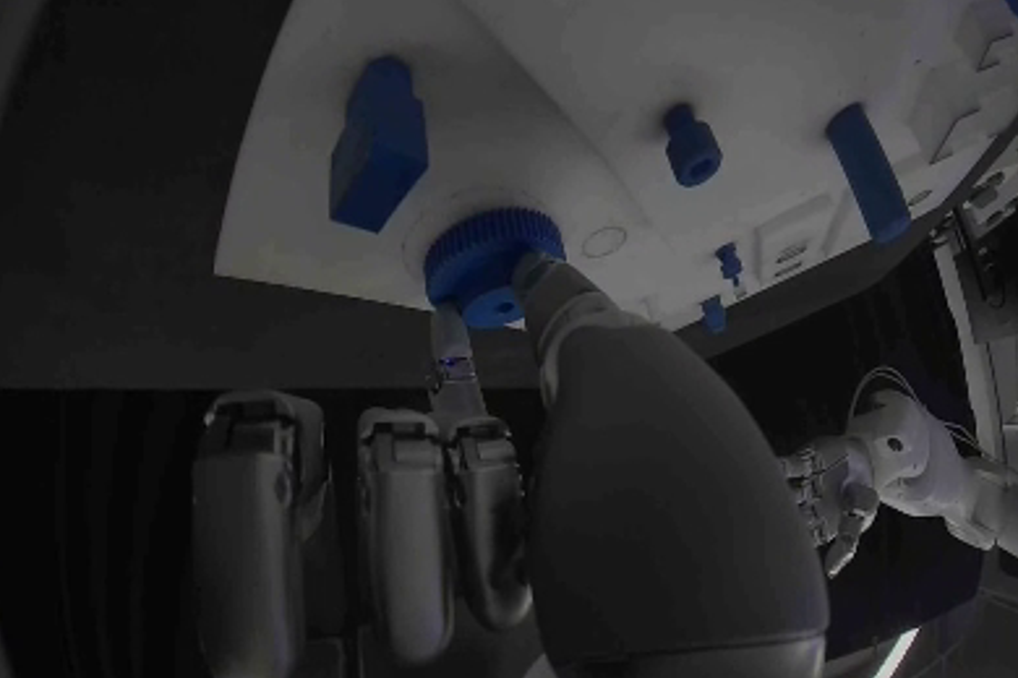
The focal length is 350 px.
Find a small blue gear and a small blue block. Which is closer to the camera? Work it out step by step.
Small blue gear: at (473, 262), depth ≈ 12.9 cm
Small blue block: at (382, 149), depth ≈ 5.5 cm
Depths: 5.5 < 12.9
Answer: small blue block
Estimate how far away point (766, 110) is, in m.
0.080
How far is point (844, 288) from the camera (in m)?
0.449
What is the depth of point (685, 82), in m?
0.069
